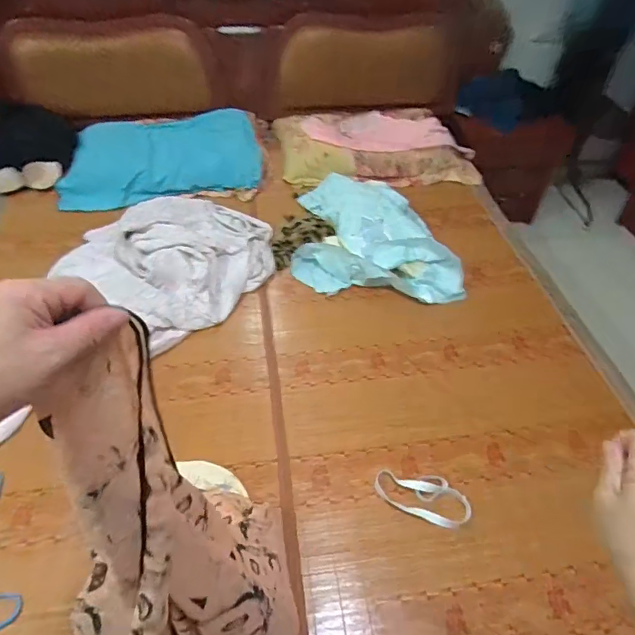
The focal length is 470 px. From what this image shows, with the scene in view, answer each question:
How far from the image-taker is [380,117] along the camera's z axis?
1871 mm

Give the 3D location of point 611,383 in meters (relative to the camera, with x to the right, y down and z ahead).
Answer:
(0.761, 0.172, 1.221)

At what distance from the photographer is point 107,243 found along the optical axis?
4.482ft

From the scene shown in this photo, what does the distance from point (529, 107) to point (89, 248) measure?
5.934 ft

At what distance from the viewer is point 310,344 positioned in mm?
1267

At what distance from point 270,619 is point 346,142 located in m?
1.549

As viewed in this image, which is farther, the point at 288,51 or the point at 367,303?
the point at 288,51

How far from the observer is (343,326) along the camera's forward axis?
131.1 cm

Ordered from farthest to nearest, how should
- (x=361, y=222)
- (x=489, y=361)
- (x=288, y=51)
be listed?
1. (x=288, y=51)
2. (x=361, y=222)
3. (x=489, y=361)

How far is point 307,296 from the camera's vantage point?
1382 mm

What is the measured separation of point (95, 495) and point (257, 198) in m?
1.387

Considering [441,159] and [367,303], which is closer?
[367,303]

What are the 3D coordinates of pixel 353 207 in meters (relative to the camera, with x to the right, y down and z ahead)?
(0.111, -0.341, 1.454)

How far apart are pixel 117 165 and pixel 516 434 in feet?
5.089

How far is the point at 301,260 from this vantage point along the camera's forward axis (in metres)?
1.445

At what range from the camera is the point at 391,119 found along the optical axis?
73.85 inches

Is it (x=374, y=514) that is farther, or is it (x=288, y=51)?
(x=288, y=51)

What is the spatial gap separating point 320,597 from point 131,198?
1372mm

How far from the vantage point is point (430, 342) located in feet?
4.048

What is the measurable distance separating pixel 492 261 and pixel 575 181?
1.424m

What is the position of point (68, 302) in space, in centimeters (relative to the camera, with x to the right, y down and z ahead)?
(-16.5, -1.0, 31.3)

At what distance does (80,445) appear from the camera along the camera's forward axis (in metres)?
0.374

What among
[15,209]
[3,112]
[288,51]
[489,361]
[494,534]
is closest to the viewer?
[494,534]
